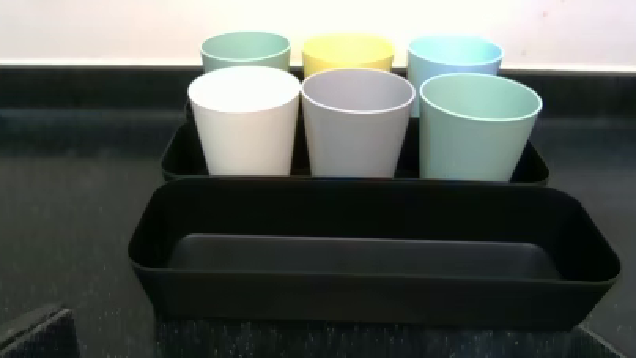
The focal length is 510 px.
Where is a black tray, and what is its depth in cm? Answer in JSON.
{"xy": [406, 251], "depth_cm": 33.6}
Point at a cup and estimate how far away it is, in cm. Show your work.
Position in the image: (487, 122)
Endpoints: (421, 124), (531, 129)
Span in pixels = sqrt((531 - 421)**2 + (129 - 124)**2) = 110 px
True span ~ 6.6 cm
Distance from the camera = focal length * true span / span in pixels = 510 * 6.6 / 110 = 30.6 cm
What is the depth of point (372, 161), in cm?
34.0
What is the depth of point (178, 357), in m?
0.269
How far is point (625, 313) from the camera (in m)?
0.290
